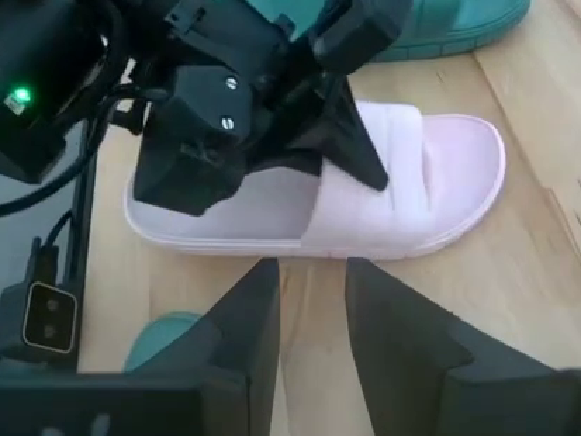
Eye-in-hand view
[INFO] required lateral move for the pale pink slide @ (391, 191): right
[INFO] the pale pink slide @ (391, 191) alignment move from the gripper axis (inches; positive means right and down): 2.2, 1.5
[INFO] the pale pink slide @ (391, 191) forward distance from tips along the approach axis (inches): 6.1
